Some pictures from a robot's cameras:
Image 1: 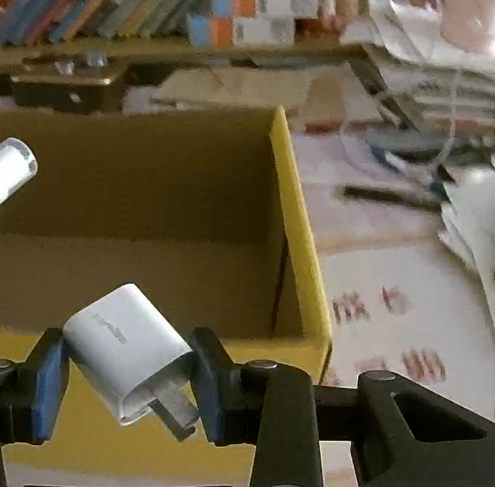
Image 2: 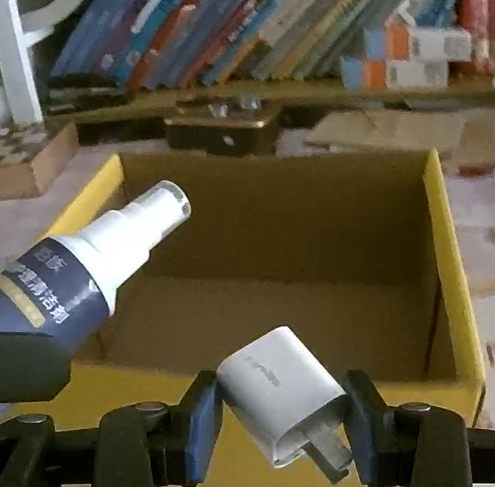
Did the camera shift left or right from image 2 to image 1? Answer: right
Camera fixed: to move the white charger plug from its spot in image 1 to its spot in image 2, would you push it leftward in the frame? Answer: no
